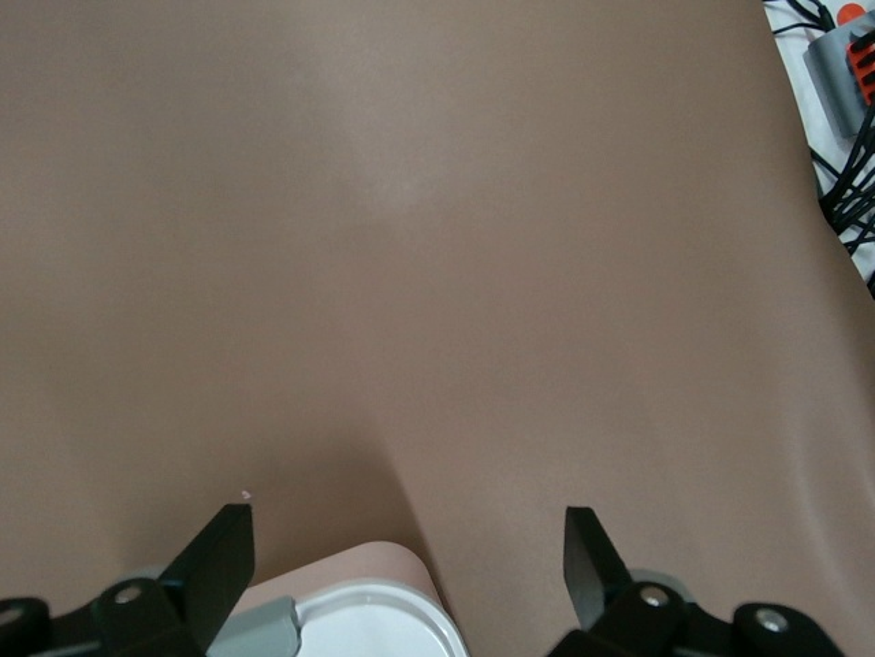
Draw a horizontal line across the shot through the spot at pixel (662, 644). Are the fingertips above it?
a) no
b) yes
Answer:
b
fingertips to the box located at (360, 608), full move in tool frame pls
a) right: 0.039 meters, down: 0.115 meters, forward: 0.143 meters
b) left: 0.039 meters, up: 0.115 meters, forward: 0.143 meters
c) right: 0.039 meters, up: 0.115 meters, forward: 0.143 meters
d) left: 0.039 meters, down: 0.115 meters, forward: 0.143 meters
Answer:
d
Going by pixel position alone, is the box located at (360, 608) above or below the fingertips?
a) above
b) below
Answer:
b
